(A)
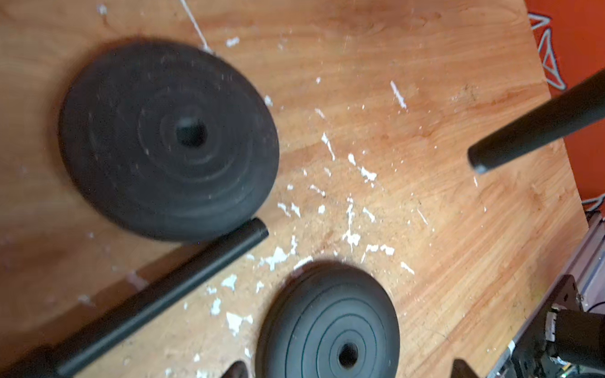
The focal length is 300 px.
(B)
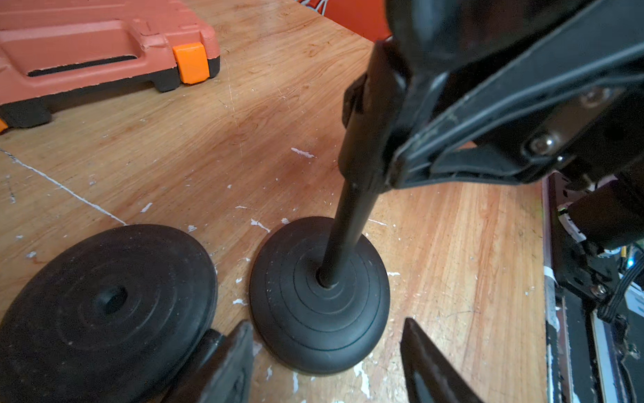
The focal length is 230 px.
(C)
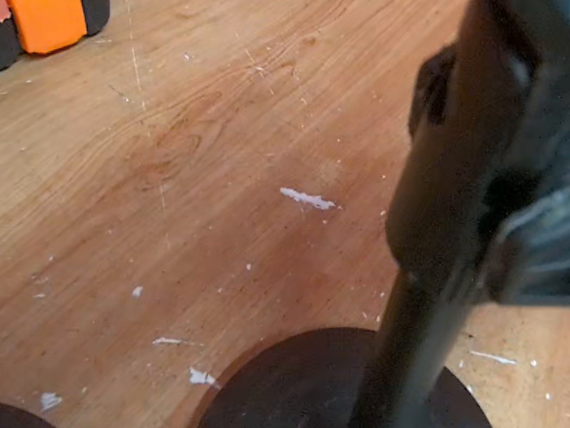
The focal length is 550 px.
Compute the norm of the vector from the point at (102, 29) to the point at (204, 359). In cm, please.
Close to 21.8 cm.
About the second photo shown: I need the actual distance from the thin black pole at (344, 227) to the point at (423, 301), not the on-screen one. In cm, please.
Roughly 14.1 cm in a straight line.
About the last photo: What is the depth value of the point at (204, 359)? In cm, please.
It's 22.2 cm away.
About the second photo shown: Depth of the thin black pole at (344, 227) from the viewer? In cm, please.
It's roughly 11.7 cm from the lens.
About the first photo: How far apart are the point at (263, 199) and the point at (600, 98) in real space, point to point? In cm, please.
Somewhere around 17.7 cm.
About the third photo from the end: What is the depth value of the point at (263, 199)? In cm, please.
20.7 cm.
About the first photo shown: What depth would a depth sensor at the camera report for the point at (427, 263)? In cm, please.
I'd estimate 28.2 cm.
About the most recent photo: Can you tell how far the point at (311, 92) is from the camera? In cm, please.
Roughly 34.0 cm from the viewpoint.
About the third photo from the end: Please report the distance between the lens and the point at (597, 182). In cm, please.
About 51.3 cm from the camera.
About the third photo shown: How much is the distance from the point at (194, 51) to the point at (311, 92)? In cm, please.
roughly 7.6 cm
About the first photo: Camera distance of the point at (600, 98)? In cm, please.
Estimated at 10.3 cm.
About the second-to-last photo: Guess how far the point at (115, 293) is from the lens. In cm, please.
It's 15.2 cm away.
